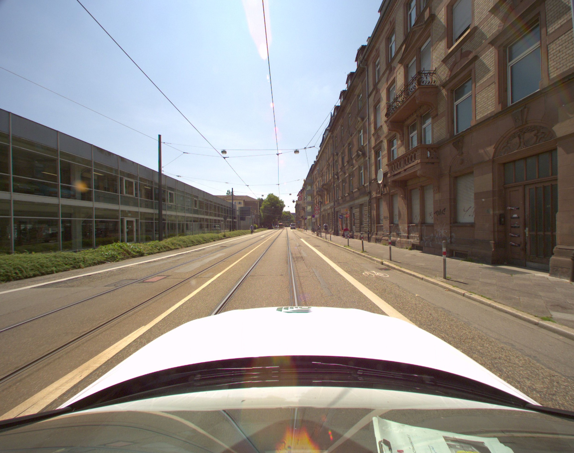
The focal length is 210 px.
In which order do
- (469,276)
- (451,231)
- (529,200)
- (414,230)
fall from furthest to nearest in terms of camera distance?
(414,230) > (451,231) > (529,200) > (469,276)

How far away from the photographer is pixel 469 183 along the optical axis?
836 centimetres

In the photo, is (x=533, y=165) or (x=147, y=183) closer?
(x=533, y=165)

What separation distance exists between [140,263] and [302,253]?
23.9 ft

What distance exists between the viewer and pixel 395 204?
46.2 ft

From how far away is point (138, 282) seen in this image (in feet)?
19.0

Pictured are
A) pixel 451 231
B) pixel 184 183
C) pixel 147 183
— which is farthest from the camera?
pixel 184 183

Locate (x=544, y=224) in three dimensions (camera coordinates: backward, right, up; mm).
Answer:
(-6068, 7174, 29)

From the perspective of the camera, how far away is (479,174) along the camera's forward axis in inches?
300

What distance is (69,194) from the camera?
13597 millimetres

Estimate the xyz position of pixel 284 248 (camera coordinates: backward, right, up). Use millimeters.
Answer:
(-14435, -453, -1528)

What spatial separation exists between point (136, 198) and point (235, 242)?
29.9ft

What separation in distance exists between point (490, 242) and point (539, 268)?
1.30 meters

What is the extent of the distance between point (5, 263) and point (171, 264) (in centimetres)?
466

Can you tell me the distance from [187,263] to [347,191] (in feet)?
62.5

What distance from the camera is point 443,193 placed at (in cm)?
939

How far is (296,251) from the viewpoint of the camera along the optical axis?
12460mm

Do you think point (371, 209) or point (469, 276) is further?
point (371, 209)

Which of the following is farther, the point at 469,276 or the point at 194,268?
the point at 194,268

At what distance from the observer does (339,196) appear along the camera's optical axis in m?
27.6

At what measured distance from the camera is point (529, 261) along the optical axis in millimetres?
6402

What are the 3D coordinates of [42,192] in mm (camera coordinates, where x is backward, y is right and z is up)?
(-12566, -14547, 1897)

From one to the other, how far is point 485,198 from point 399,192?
567 cm
